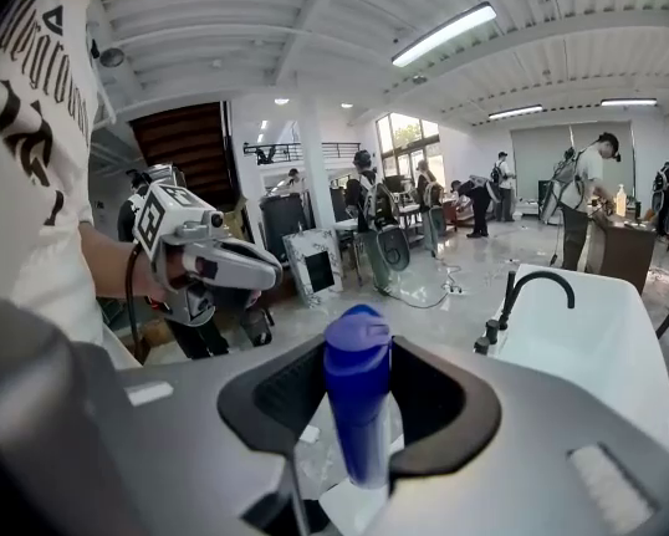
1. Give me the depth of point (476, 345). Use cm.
Depth: 47 centimetres.
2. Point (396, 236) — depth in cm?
188 centimetres from the camera.
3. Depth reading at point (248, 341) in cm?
Close to 181 centimetres.
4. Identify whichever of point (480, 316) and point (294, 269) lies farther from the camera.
Point (294, 269) is further.
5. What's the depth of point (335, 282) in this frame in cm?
Approximately 225 centimetres.
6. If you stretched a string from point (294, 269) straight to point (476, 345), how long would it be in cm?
Somewhere around 203 centimetres.
